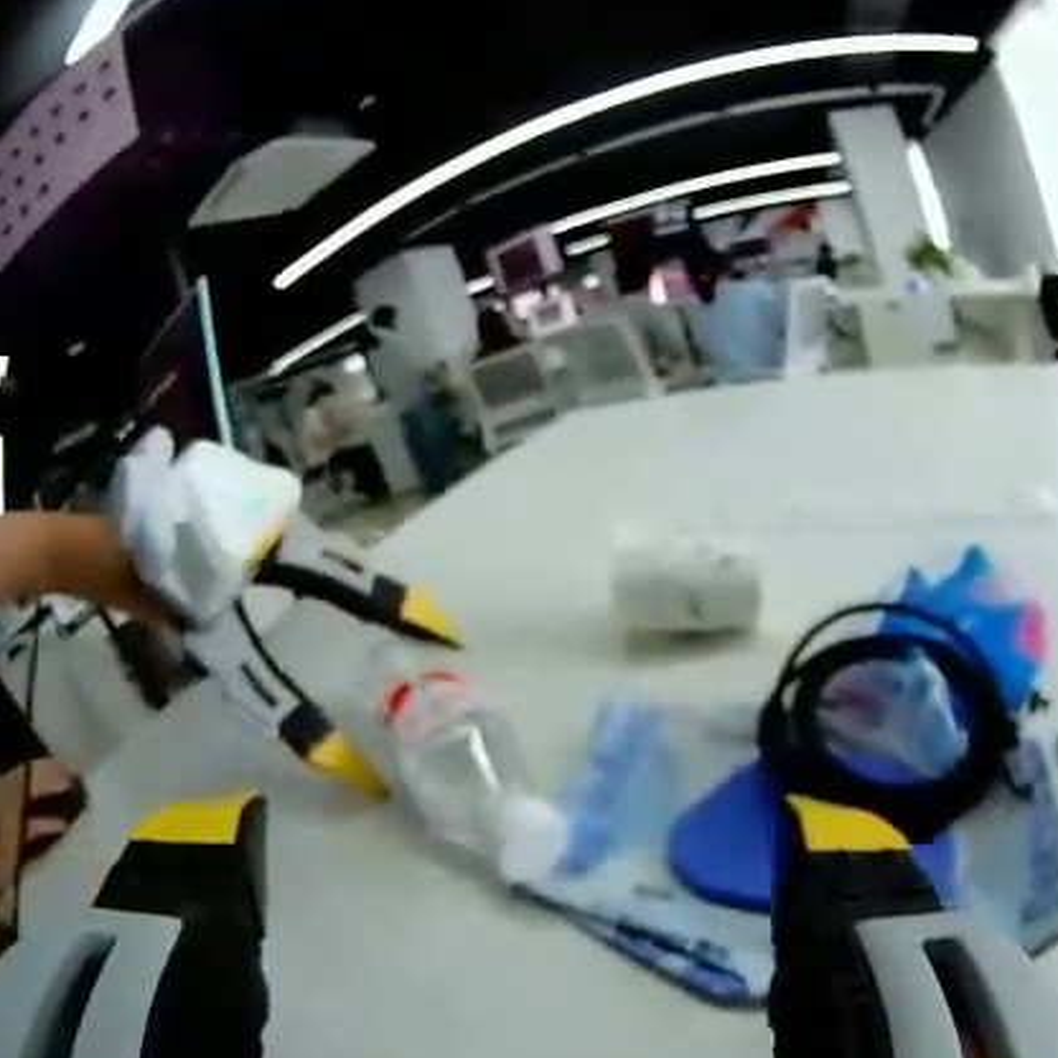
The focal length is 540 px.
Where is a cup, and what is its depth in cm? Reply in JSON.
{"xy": [685, 583], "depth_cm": 27.4}
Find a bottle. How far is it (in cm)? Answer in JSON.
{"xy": [448, 751], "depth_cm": 21.2}
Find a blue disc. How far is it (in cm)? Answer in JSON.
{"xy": [741, 843], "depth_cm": 16.6}
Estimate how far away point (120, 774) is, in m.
0.361
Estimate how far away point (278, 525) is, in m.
0.207
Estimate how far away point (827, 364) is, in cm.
203.4
